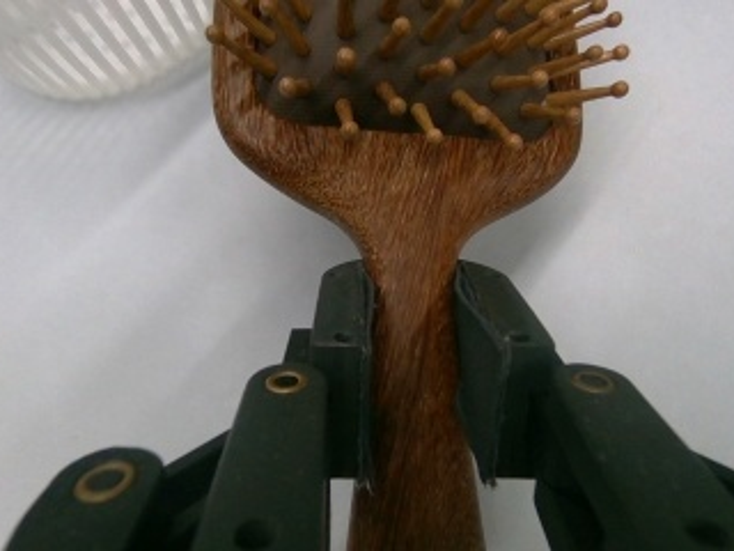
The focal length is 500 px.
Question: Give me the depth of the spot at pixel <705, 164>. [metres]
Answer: About 0.142 metres.

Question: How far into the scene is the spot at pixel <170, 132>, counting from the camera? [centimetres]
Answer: It's about 17.0 centimetres away.

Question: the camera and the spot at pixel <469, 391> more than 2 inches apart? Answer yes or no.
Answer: Yes

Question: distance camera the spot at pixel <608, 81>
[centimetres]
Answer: The camera is 15.7 centimetres from the spot at pixel <608, 81>.

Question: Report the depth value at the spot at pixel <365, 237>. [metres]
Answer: About 0.086 metres.

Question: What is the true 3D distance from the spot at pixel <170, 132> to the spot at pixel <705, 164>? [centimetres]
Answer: It's about 16.7 centimetres.

